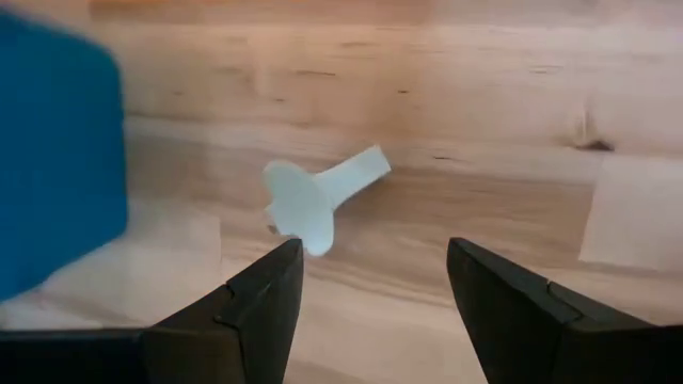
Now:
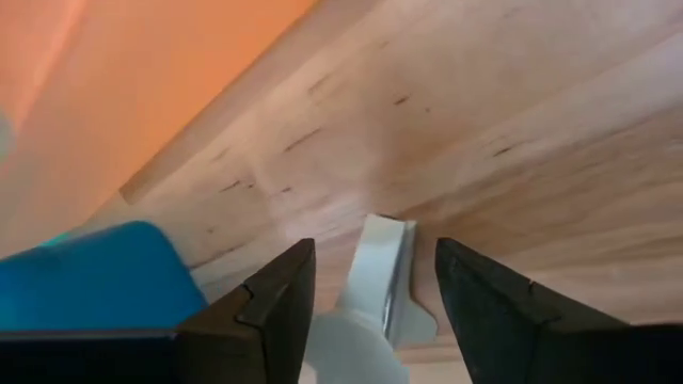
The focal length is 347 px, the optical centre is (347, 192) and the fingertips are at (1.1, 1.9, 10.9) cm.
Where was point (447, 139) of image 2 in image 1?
[415, 132]
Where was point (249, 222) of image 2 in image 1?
[225, 106]
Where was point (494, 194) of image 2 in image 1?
[419, 181]
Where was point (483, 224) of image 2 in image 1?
[405, 196]
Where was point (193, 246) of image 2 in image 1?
[147, 98]
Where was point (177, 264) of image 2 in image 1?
[117, 106]
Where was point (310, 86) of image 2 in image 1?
[346, 42]
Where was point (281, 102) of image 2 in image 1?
[316, 38]
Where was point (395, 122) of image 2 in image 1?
[390, 102]
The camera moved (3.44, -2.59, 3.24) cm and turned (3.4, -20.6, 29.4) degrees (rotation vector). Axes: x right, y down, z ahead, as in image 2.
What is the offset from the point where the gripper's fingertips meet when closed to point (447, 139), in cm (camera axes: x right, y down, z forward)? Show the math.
In image 1: (415, 132)
Lens distortion: small
Corrected for the turn = (415, 132) rotated by (-3.4, 20.6, -29.4) degrees = (513, 84)
Disparity in x = 513 − 447 = 66 px
Pixels from centre = 513 − 347 = 166 px
Depth = (focal length × move right − pixels from centre × move ahead) / disparity = (347 × 3.44 − 166 × 3.24) / 66 = (1193.68 − 537.84) / 66 = 655.84 / 66 = 9.9 cm
Right of the camera = (x − centre x) × depth / focal length = (447 − 347) × 9.9 / 347 = 2.9 cm
Down from the camera = (y − centre y) × depth / focal length = (139 − 192) × 9.9 / 347 = -1.5 cm
Offset = (right, down, depth) − fingertips = (2.9, -1.5, 9.9) − (1.1, 1.9, 10.9) = (1.8, -3.4, -1.0) cm
Between the fingers? no
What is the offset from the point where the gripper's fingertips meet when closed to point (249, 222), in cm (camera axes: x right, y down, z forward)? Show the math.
In image 1: (225, 106)
Lens distortion: small
Corrected for the turn = (225, 106) rotated by (-3.4, 20.6, -29.4) degrees = (331, 167)
Disparity in x = 331 − 249 = 82 px
Pixels from centre = 331 − 347 = -16 px
Depth = (focal length × move right − pixels from centre × move ahead) / disparity = (347 × 3.44 − (-16) × 3.24) / 82 = (1193.68 − (-51.84)) / 82 = 1245.52 / 82 = 15.2 cm
Right of the camera = (x − centre x) × depth / focal length = (249 − 347) × 15.2 / 347 = -4.3 cm
Down from the camera = (y − centre y) × depth / focal length = (222 − 192) × 15.2 / 347 = 1.3 cm
Offset = (right, down, depth) − fingertips = (-4.3, 1.3, 15.2) − (1.1, 1.9, 10.9) = (-5.4, -0.6, 4.3) cm
Between the fingers? no
